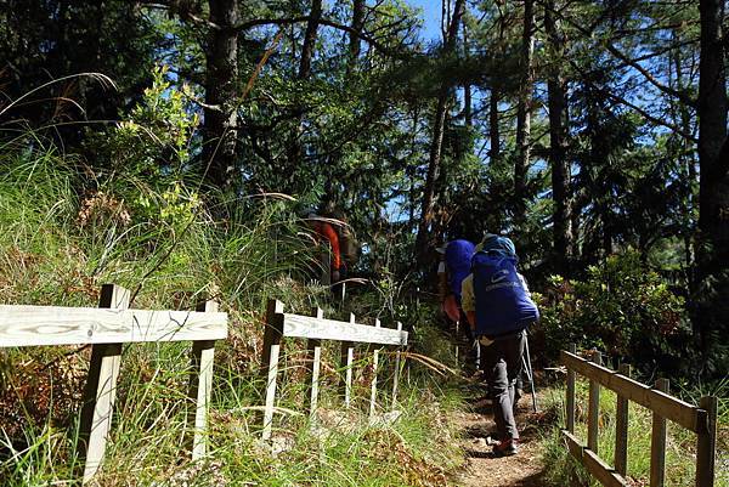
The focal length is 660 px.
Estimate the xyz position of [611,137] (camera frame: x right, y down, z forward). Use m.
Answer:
(4.15, -1.77, 11.01)

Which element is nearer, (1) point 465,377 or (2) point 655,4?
(1) point 465,377

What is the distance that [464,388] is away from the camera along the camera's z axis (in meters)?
8.07

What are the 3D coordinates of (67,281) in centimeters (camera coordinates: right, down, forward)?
(-134, 17, 295)

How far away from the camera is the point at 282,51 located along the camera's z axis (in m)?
15.8

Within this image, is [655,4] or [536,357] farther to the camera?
[655,4]

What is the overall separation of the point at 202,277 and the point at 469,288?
10.4ft

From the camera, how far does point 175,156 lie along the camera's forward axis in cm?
548

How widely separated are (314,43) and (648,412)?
11.0 metres

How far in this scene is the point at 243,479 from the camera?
8.00ft

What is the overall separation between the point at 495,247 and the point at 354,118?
501 cm

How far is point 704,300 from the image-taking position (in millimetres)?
8375

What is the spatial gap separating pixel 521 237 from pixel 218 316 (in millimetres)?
10068

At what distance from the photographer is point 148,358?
9.15 feet

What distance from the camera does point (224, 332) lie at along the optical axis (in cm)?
288

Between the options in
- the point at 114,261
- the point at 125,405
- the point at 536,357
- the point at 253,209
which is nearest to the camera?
the point at 125,405

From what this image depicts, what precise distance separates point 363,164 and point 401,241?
2.32 m

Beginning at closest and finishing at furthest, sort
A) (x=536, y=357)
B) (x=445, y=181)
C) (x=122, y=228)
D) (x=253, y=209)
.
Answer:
(x=122, y=228) → (x=253, y=209) → (x=536, y=357) → (x=445, y=181)

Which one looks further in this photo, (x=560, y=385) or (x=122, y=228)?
(x=560, y=385)

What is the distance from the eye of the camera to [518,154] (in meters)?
13.8

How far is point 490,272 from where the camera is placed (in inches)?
229

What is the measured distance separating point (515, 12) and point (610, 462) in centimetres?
1309

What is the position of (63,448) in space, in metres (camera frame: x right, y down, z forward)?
(-1.03, 0.70, 2.24)
